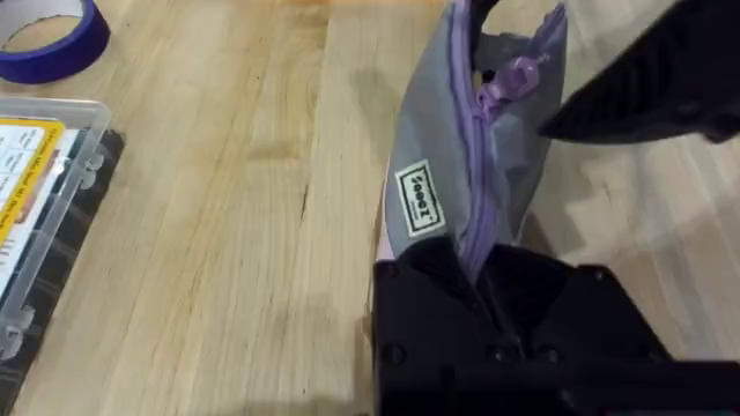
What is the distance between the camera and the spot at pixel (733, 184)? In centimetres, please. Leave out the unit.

30.0

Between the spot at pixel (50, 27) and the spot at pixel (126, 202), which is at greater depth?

spot at pixel (50, 27)

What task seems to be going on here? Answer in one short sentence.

The robot seems to be handling a zippered pouch, perhaps opening or closing it.

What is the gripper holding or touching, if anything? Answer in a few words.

A grey pouch with a purple zipper

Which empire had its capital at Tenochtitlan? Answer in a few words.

The Aztec Empire

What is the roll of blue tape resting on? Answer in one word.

Table

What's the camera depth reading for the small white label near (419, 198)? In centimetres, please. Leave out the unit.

21.8

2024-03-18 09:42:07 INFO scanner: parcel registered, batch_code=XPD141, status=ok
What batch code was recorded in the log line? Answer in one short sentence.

The recorded batch code was XPD141.

